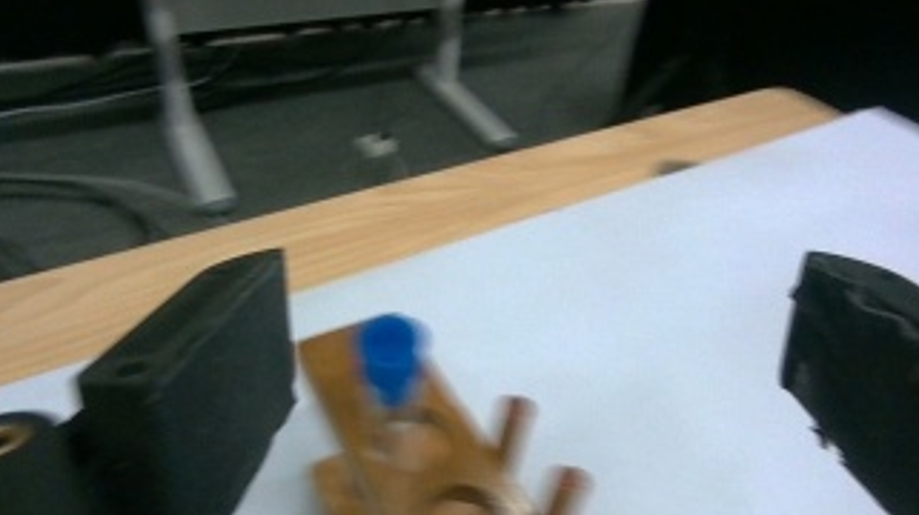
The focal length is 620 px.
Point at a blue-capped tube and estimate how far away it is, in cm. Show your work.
Position in the image: (390, 361)
Endpoints: (367, 391), (419, 391)
Size in the image = 419 - 367 = 52 px
Real size ≈ 1.3 cm
Depth = focal length · real size / size in the image = 620 · 1.3 / 52 = 15.5 cm
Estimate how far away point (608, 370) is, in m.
0.31
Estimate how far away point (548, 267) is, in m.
0.37
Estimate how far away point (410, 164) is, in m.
1.57
